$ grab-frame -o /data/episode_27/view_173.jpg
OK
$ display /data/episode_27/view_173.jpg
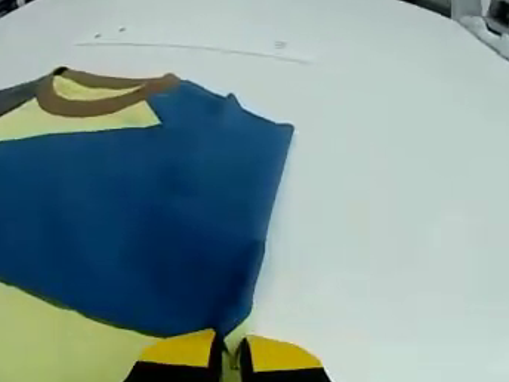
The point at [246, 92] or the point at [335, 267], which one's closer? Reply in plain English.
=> I'd say the point at [335, 267].
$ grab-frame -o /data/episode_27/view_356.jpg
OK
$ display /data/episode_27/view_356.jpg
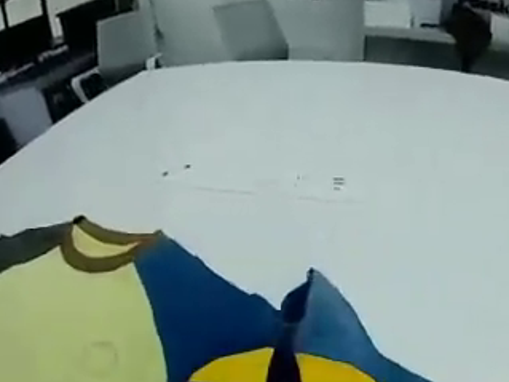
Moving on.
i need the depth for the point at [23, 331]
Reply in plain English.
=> Depth: 0.243 m.
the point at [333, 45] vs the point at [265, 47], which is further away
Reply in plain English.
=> The point at [333, 45] is farther.
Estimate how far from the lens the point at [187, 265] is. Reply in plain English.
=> Depth: 0.297 m.
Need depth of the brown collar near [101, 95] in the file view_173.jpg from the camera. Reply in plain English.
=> That's 0.227 m.
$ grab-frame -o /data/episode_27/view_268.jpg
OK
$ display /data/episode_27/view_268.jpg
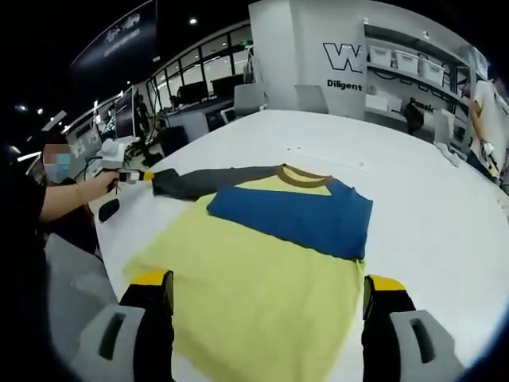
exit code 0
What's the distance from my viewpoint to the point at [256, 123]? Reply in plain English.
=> Roughly 0.810 m.
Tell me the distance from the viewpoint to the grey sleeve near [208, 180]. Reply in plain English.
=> Around 0.412 m.
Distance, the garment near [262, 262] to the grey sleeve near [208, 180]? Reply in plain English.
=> My estimate is 0.267 m.
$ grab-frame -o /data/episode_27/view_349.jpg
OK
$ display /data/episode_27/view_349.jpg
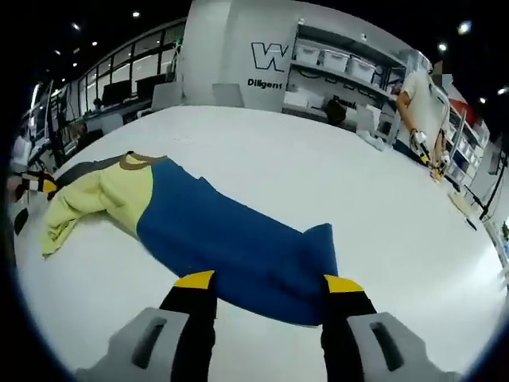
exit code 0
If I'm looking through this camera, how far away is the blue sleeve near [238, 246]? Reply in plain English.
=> Somewhere near 0.172 m.
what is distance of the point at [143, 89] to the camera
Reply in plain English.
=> 2.180 m.
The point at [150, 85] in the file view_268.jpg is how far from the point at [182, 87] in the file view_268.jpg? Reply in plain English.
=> 4.133 m or so.
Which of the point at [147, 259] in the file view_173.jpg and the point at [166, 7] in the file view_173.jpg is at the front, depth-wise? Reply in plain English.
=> It's the point at [147, 259] in the file view_173.jpg.
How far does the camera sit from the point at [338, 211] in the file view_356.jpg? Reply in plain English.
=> About 0.340 m from the camera.
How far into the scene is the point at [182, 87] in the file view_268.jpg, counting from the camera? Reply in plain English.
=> I'd say 2.068 m.
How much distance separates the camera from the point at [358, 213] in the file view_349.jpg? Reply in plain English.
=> Somewhere near 0.246 m.
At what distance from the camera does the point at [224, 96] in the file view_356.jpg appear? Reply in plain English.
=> The point at [224, 96] in the file view_356.jpg sits about 0.686 m away.
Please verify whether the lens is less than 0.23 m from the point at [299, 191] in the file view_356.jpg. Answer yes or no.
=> no
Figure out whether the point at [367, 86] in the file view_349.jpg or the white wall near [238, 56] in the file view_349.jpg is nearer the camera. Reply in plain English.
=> The point at [367, 86] in the file view_349.jpg is nearer the lens.
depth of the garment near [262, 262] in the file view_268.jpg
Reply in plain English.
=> I'd estimate 0.231 m.
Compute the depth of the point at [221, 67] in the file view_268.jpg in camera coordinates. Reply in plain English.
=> Close to 2.911 m.
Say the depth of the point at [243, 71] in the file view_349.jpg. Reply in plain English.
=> I'd say 1.963 m.
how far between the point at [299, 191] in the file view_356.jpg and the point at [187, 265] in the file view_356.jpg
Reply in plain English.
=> Straight line: 0.153 m.
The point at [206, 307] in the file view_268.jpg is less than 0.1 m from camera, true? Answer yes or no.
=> no
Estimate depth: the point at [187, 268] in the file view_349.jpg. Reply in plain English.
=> Estimated at 0.140 m.
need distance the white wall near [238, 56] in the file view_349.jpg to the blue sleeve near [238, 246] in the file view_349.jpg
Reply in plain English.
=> About 2.752 m.
